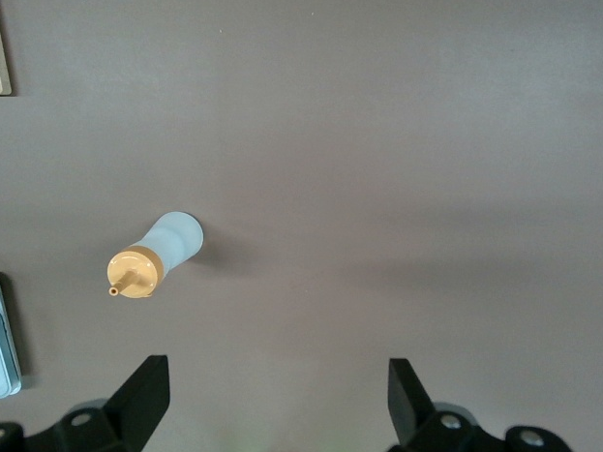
Operator: So which is further, the point at (583, 354) or the point at (158, 31)?
Robot: the point at (583, 354)
Operator: What's the distance from my viewpoint to the point at (105, 12)?
Robot: roughly 47.3 centimetres
Operator: What's the as-the-crow-flies distance from the point at (105, 12) to the point at (583, 354)?
Robot: roughly 85.1 centimetres
Operator: Compute the depth of the point at (419, 216) in camera coordinates.
Robot: roughly 53.3 centimetres
Operator: How far away from the viewer does the point at (528, 380) sit?
Robot: roughly 59.8 centimetres
Operator: The point at (75, 16) is how far from the camera?
Robot: roughly 47.5 centimetres
Operator: What is the direct line distance between the point at (75, 16) and the point at (202, 232)?
Robot: roughly 31.6 centimetres
